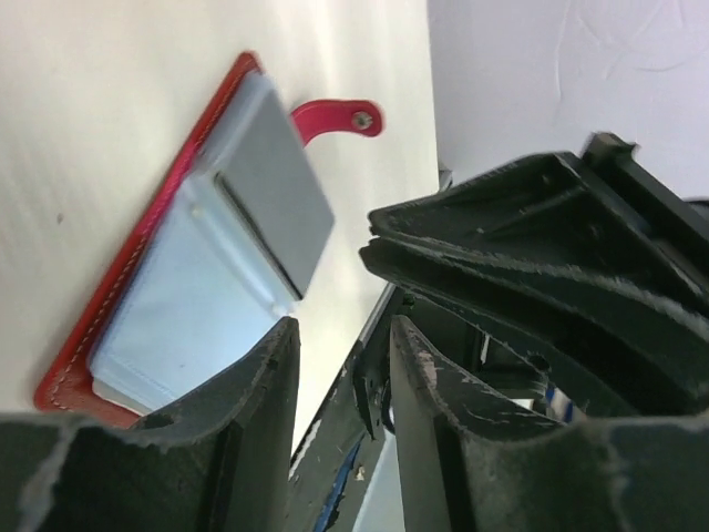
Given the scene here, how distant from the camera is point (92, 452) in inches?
1.38

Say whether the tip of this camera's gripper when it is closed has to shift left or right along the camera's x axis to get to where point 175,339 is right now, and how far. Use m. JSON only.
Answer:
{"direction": "left", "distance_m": 0.058}

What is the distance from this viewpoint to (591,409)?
187 millimetres

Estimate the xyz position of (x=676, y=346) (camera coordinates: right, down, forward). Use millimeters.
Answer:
(101, 25, 150)

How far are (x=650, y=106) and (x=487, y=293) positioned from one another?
0.498 m

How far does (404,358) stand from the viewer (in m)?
0.108

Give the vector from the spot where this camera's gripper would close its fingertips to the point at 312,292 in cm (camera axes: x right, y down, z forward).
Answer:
(-2.1, -0.4, 12.8)

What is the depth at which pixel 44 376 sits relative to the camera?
0.127m

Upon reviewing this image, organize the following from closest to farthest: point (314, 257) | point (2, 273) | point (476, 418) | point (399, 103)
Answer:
point (476, 418)
point (2, 273)
point (314, 257)
point (399, 103)

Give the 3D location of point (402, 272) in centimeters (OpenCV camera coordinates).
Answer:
(1.9, 0.2, 18.8)

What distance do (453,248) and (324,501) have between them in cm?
21.0

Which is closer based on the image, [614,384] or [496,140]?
[614,384]

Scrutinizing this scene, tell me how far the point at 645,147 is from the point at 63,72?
0.615 meters

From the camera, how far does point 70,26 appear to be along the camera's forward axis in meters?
0.129

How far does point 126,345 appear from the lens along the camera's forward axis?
14.4cm

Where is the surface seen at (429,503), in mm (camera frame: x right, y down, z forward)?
(12, 38, 76)

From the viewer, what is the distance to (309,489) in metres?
0.282

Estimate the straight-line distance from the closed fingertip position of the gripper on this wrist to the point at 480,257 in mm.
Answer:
52

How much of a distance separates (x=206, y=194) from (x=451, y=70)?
507 millimetres

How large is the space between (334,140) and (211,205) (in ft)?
0.453

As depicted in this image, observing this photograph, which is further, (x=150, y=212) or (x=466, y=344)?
(x=466, y=344)

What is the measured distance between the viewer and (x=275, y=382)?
9.5cm

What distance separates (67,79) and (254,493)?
0.120m

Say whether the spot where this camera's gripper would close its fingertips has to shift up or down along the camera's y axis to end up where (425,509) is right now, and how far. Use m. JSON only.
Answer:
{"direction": "down", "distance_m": 0.021}

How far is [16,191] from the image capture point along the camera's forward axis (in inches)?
4.63

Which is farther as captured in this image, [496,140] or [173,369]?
[496,140]

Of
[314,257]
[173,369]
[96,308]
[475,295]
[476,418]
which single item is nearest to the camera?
[476,418]
